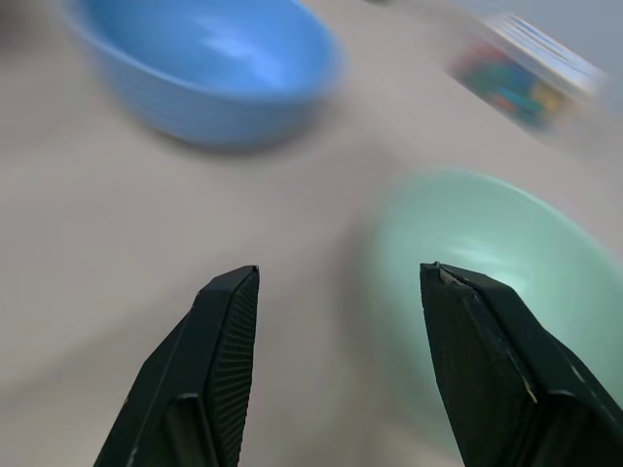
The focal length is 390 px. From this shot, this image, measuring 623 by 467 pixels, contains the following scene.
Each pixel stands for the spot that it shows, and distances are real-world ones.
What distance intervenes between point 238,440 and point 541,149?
423 mm

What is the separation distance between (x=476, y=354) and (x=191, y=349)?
0.164 feet

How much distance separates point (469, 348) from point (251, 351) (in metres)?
0.046

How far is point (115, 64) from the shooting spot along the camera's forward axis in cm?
15.8

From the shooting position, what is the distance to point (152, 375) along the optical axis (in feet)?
0.206

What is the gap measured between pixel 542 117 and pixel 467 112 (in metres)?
0.077

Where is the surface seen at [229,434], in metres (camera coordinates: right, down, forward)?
(-0.014, 0.036, 0.068)

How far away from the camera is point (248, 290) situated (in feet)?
0.291

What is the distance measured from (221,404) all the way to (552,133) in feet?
1.555

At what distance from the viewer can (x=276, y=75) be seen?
0.251 meters

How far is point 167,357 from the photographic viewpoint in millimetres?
65

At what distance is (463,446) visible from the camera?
72 millimetres

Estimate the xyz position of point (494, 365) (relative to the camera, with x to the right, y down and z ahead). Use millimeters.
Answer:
(31, 22, 62)

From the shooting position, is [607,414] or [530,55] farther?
[530,55]

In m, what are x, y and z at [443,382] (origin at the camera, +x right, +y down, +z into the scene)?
(0.030, 0.033, 0.083)

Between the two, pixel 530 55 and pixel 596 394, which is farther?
pixel 530 55

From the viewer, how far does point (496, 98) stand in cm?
40.2

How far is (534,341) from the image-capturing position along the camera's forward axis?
0.062 metres

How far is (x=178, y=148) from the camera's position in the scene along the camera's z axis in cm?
21.2

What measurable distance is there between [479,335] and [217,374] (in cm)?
4.5
